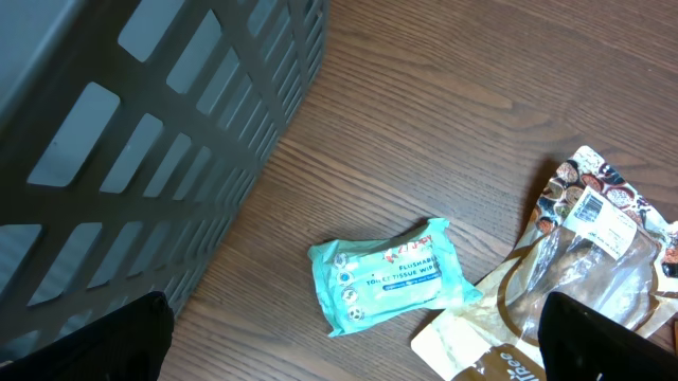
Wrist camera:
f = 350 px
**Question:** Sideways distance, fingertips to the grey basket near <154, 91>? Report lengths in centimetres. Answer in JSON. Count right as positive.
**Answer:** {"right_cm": -5.8}

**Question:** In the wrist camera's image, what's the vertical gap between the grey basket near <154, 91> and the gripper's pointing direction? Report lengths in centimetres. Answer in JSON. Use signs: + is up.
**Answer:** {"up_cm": 5.3}

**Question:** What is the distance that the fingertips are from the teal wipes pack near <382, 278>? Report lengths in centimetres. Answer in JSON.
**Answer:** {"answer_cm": 18.7}

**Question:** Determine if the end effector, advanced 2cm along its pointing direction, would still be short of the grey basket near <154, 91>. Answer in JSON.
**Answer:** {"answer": true}

